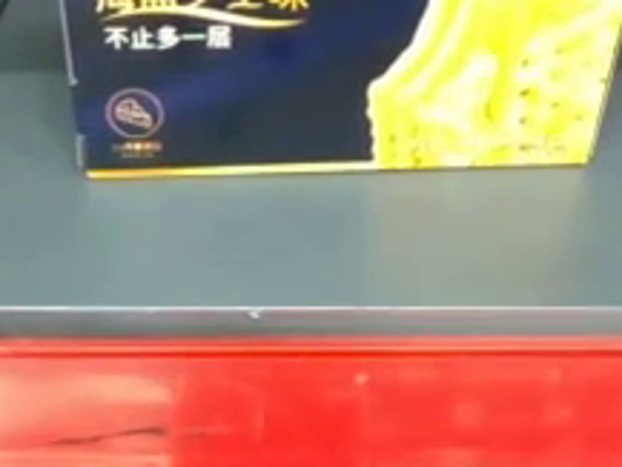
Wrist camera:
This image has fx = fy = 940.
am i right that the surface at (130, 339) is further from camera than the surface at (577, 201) No
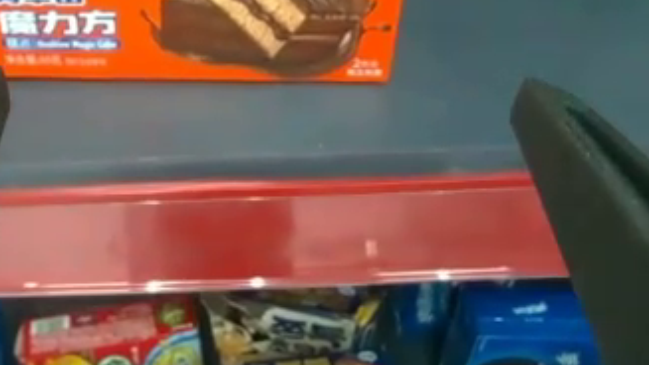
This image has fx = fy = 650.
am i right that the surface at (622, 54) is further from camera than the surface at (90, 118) Yes
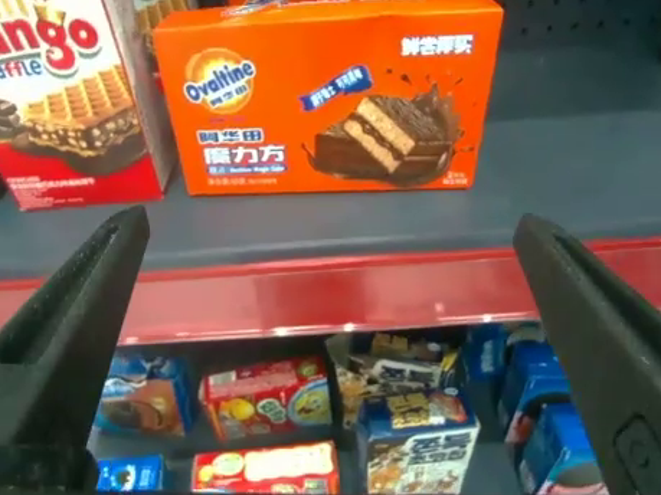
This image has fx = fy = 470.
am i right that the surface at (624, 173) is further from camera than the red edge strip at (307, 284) Yes
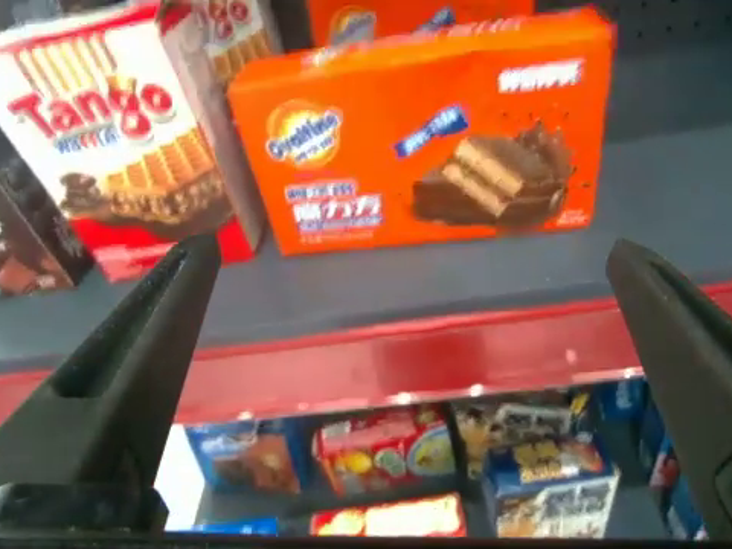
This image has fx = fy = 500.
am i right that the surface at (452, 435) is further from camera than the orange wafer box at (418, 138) Yes
